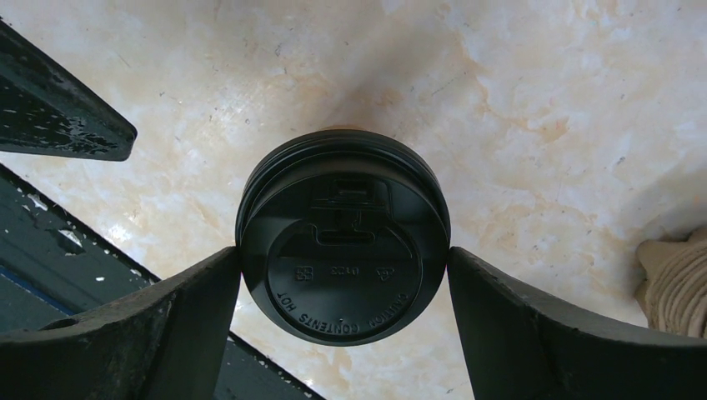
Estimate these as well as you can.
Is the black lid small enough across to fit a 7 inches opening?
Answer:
Yep
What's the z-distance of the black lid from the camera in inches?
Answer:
5.0
